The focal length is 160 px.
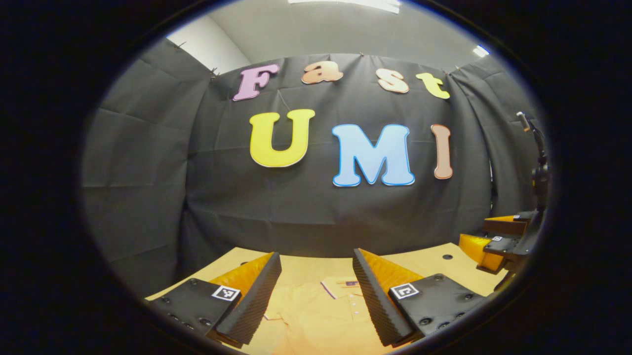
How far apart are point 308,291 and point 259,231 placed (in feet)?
1.382

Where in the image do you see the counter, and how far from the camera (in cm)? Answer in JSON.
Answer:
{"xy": [434, 259], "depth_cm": 47.1}

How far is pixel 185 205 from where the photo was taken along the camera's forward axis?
797mm

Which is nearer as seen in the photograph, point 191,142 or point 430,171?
point 430,171

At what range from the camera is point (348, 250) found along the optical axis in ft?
2.182

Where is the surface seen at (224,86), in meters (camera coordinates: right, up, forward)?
(-0.773, 0.911, 0.928)

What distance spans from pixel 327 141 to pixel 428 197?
60.4 centimetres

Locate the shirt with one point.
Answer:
[316,310]

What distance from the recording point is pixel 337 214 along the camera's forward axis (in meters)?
0.677

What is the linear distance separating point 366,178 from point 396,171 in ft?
0.506

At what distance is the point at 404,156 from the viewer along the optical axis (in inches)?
26.17

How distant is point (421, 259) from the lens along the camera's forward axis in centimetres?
50.1

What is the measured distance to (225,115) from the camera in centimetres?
85.2

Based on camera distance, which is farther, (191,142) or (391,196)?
(191,142)

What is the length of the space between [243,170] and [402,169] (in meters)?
0.795

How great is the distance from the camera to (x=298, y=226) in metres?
0.687

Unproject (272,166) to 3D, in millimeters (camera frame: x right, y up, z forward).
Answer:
(-213, 82, 751)

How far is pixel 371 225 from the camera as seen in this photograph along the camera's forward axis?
0.662 metres
